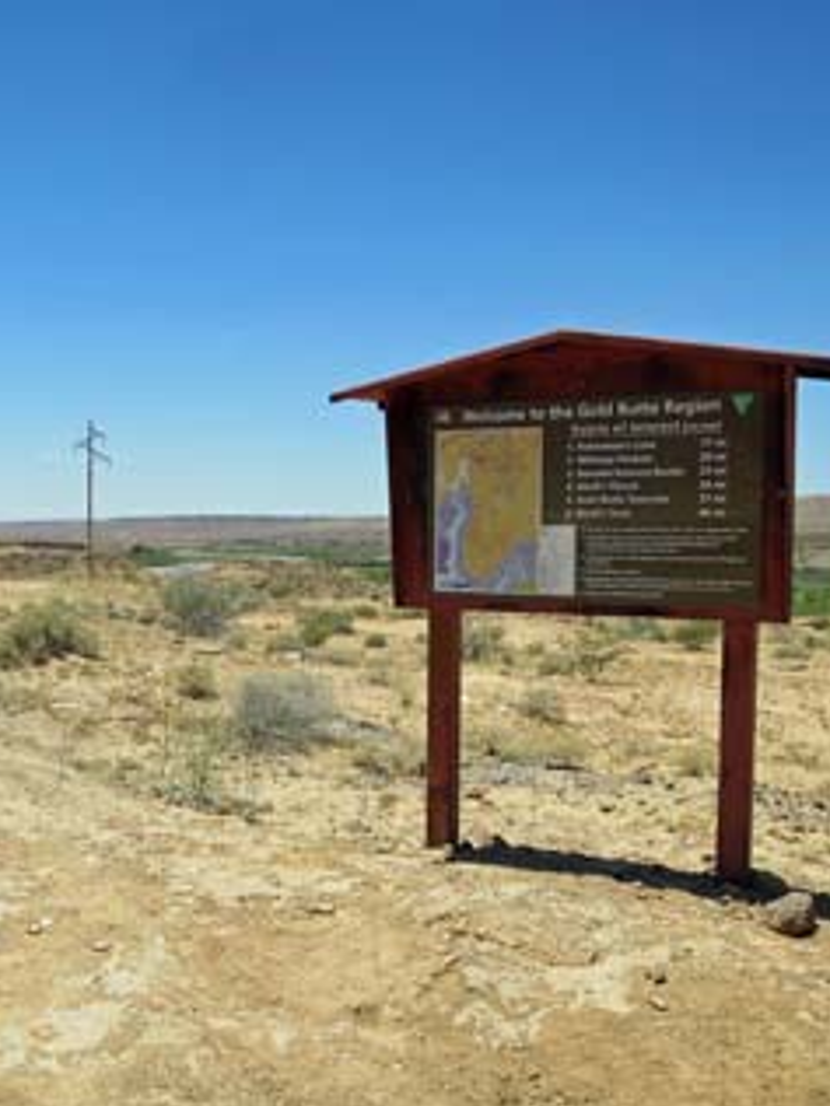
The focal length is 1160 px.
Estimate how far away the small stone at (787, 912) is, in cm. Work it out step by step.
Edges: (763, 914), (818, 914)
Physical size ≈ 31.4 cm
Size in the image = 818 − 763 = 55 px
Distance from the camera = focal length × physical size ÷ size in the image = 1160 × 31.4 ÷ 55 = 662.3 cm
